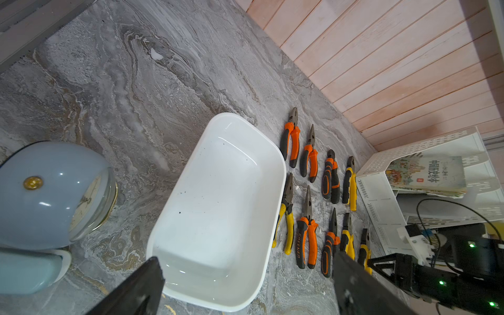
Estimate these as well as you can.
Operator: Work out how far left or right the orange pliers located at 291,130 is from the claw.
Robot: 10.8 centimetres to the right
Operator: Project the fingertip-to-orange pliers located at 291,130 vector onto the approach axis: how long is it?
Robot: 35.6 centimetres
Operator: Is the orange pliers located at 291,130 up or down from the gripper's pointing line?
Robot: down
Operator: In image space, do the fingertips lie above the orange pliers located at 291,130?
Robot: no
